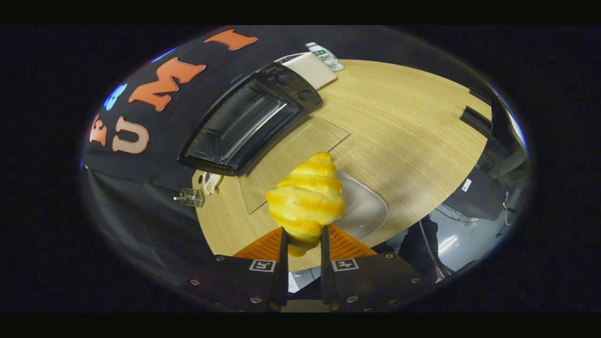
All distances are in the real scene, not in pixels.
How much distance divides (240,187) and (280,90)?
1.011 feet

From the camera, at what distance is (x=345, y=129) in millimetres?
281

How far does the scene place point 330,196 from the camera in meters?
0.124

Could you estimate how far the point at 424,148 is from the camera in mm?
189

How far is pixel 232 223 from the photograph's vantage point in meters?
0.403

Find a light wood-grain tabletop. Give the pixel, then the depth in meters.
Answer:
(413, 136), 0.204 meters

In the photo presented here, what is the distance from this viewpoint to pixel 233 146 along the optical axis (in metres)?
0.363

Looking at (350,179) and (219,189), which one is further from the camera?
(219,189)

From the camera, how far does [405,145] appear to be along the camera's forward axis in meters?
0.210

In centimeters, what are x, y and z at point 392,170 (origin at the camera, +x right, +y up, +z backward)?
(14.1, 0.8, -21.4)

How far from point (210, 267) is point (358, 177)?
24.0 cm

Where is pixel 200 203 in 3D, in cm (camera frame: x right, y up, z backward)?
(-44.8, -14.1, -55.1)

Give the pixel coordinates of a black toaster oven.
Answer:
[249, 121]

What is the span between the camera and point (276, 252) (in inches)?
3.54

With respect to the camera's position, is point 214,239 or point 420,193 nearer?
point 420,193

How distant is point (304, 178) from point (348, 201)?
134 millimetres

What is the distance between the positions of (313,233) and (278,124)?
0.311 metres

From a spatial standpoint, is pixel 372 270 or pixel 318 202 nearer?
pixel 372 270

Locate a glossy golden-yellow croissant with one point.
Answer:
[307,199]

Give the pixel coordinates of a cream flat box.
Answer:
(312, 71)

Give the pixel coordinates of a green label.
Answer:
[326, 57]

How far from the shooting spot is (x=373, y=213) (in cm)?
20.9
